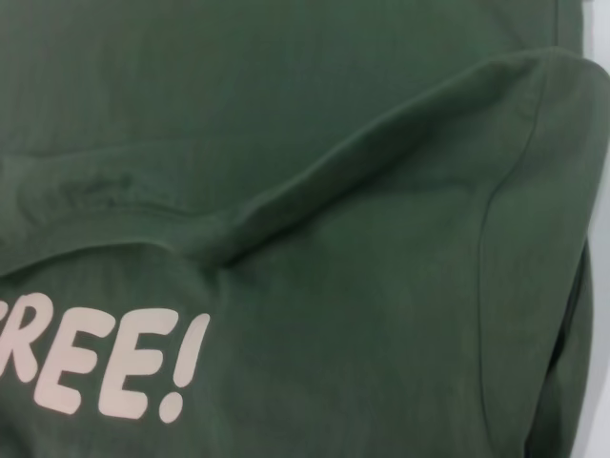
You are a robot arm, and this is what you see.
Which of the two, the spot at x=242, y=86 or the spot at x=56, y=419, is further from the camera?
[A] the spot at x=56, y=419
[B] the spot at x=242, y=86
[B]

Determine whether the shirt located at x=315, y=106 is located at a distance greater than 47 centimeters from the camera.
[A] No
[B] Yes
[A]

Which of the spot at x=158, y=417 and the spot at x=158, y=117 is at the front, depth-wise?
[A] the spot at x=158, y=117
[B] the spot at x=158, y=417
[B]

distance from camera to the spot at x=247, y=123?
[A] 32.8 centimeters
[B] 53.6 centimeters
[A]

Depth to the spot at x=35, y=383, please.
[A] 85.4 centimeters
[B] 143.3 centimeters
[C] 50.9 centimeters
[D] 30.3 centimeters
[D]

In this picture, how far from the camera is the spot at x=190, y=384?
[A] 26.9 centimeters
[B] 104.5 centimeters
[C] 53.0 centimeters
[A]

